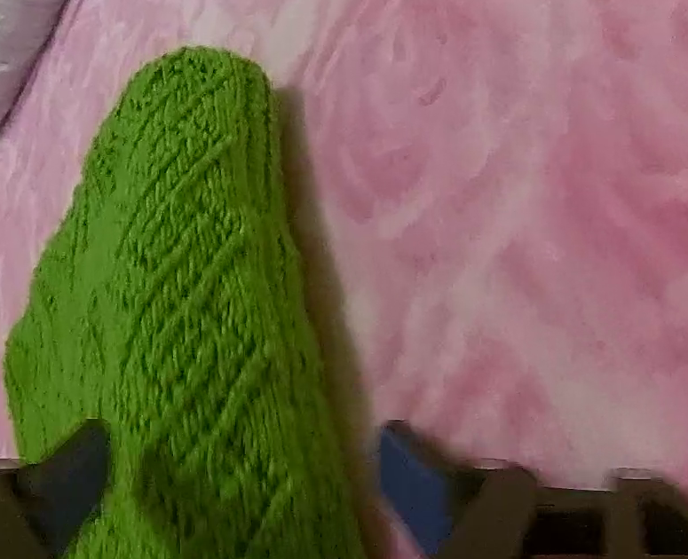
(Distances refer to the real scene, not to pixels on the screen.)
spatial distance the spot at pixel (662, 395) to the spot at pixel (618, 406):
1.0 cm.
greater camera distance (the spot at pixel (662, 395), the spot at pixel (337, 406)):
The spot at pixel (337, 406).
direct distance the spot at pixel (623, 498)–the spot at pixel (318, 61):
20.2 cm.
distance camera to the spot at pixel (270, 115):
22.3 cm.
